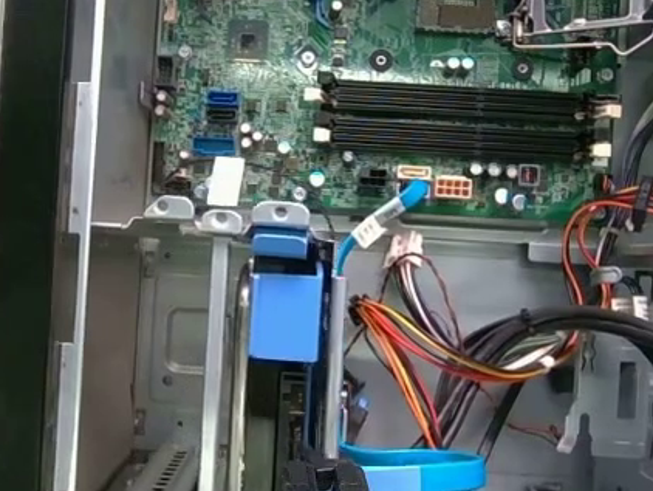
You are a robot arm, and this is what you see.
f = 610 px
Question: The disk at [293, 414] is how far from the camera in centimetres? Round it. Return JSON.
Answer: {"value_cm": 19}

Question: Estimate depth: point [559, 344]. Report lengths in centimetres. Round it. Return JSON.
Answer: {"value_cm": 30}

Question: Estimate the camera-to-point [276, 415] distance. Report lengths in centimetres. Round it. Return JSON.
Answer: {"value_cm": 19}

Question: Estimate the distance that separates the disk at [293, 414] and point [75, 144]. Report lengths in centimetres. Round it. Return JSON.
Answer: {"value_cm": 10}

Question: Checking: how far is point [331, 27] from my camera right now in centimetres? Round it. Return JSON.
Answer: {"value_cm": 33}

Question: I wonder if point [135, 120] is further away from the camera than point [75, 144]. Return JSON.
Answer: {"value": true}

